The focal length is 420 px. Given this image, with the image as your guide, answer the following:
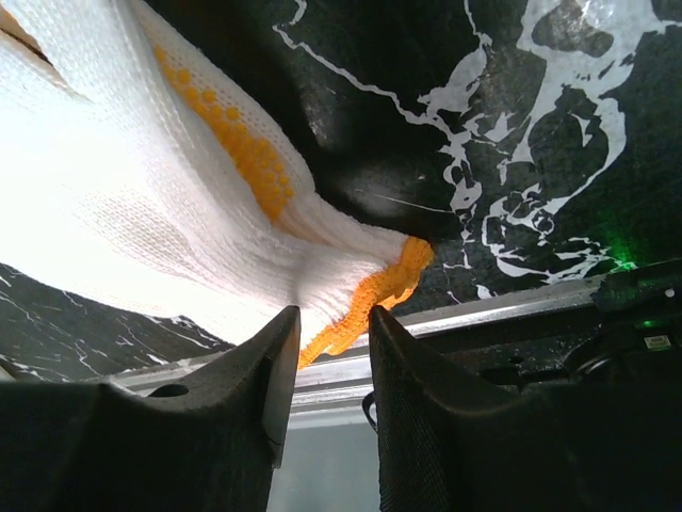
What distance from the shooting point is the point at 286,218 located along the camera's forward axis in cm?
12.8

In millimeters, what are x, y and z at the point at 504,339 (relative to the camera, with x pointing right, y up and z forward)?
(69, -33, 176)

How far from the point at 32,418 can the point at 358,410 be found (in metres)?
0.244

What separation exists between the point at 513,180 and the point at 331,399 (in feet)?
0.589

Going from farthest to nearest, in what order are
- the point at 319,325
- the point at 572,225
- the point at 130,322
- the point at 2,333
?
1. the point at 2,333
2. the point at 130,322
3. the point at 319,325
4. the point at 572,225

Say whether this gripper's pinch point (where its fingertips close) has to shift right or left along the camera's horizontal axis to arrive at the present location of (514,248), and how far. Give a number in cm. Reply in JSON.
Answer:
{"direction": "right", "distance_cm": 6.2}

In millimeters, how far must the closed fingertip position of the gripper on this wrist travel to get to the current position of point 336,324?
5

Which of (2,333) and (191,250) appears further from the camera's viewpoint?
(2,333)

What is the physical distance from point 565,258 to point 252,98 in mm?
115

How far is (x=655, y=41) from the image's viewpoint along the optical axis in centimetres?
9.2

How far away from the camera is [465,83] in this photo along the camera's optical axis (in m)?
0.105

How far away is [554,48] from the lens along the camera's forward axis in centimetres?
9.6

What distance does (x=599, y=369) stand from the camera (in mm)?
160

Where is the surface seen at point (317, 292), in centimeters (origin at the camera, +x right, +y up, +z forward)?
(-0.8, -1.1, 14.3)

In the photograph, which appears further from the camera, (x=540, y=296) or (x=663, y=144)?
(x=540, y=296)

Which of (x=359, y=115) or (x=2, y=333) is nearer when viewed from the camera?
(x=359, y=115)

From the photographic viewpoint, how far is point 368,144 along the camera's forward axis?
0.399 feet

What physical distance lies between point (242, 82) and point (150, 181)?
1.47 inches

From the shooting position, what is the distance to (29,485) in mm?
28

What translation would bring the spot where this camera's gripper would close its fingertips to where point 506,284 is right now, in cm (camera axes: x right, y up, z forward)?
(6.5, 1.1, 0.9)

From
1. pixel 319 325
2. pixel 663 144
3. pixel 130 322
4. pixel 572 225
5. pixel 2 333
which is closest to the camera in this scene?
pixel 663 144

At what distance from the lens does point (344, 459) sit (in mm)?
324

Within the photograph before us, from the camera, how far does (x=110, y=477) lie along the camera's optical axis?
0.105 feet

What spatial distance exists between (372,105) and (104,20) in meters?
0.064

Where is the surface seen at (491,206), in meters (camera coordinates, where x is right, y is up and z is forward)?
(0.048, 0.017, 0.132)

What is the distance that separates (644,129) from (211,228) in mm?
120

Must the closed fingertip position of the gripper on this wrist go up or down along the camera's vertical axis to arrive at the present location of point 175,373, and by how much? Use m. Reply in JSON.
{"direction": "down", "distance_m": 0.051}
